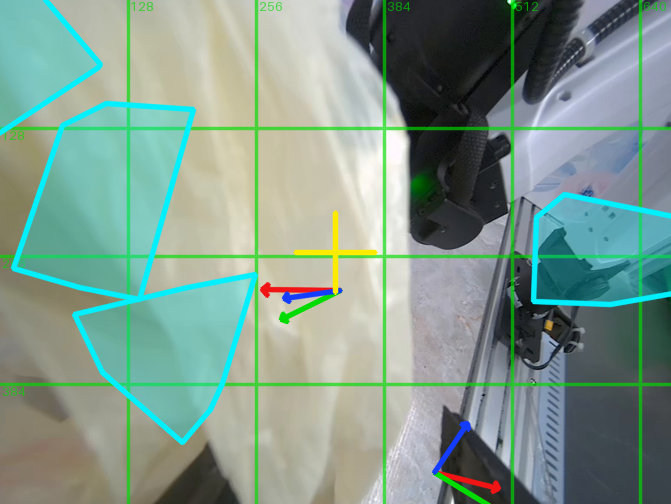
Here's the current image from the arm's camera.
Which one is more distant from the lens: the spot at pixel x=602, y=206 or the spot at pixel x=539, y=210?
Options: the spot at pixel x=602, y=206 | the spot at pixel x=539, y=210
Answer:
the spot at pixel x=539, y=210
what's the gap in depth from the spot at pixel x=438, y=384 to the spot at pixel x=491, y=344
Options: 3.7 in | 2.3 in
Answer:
2.3 in
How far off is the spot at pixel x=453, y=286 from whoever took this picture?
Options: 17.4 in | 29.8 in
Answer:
17.4 in
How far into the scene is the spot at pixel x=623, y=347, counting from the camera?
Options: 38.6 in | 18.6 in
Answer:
18.6 in
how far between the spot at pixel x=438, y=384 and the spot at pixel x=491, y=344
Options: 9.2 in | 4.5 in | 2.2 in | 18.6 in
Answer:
4.5 in
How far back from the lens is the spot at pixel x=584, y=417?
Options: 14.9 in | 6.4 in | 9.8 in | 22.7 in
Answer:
14.9 in
